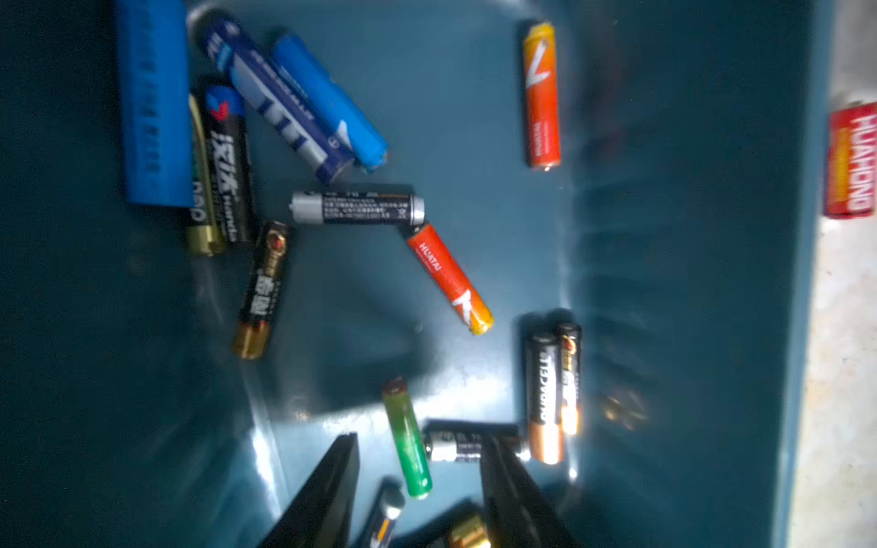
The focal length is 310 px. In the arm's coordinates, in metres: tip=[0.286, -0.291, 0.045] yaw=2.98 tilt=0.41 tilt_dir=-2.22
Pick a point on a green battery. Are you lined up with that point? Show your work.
Green battery: at (397, 400)
Going straight down, the gripper lands at: (415, 410)
Offset right in the picture: about -0.007 m
Offset up in the picture: about 0.004 m
Picture right, in the arm's axes = (cos(yaw), sin(yaw)) = (cos(2.98), sin(2.98)) = (-0.987, 0.161)
Picture up, in the arm's axes = (-sin(yaw), cos(yaw)) = (-0.161, -0.987)
Move = offset right * picture right + offset up * picture up = -0.007 * (-0.987, 0.161) + 0.004 * (-0.161, -0.987) = (0.006, -0.005) m
Target = tip + move = (0.286, -0.291) + (0.006, -0.005) = (0.292, -0.296) m
Length of the move = sqrt(0.006^2 + (-0.005)^2) = 0.008 m
Lined up (within 0.02 m)? 0.008 < 0.02, so yes
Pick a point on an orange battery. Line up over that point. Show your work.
Orange battery: at (427, 246)
Going straight down, the gripper lands at: (415, 410)
Offset right in the picture: about 0.004 m
Offset up in the picture: about 0.057 m
Picture right, in the arm's axes = (cos(yaw), sin(yaw)) = (cos(2.98), sin(2.98)) = (-0.987, 0.161)
Picture up, in the arm's axes = (-sin(yaw), cos(yaw)) = (-0.161, -0.987)
Move = offset right * picture right + offset up * picture up = 0.004 * (-0.987, 0.161) + 0.057 * (-0.161, -0.987) = (-0.013, -0.056) m
Target = tip + move = (0.286, -0.291) + (-0.013, -0.056) = (0.273, -0.347) m
Length of the move = sqrt((-0.013)^2 + (-0.056)^2) = 0.057 m
Already lined up (within 0.02 m)? 0.057 >= 0.02, so no
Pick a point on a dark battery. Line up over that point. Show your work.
Dark battery: at (223, 101)
Going straight down, the gripper lands at: (415, 410)
Offset right in the picture: about -0.058 m
Offset up in the picture: about 0.098 m
Picture right, in the arm's axes = (cos(yaw), sin(yaw)) = (cos(2.98), sin(2.98)) = (-0.987, 0.161)
Picture up, in the arm's axes = (-sin(yaw), cos(yaw)) = (-0.161, -0.987)
Move = offset right * picture right + offset up * picture up = -0.058 * (-0.987, 0.161) + 0.098 * (-0.161, -0.987) = (0.041, -0.106) m
Target = tip + move = (0.286, -0.291) + (0.041, -0.106) = (0.327, -0.397) m
Length of the move = sqrt(0.041^2 + (-0.106)^2) = 0.114 m
Already lined up (within 0.02 m)? 0.114 >= 0.02, so no
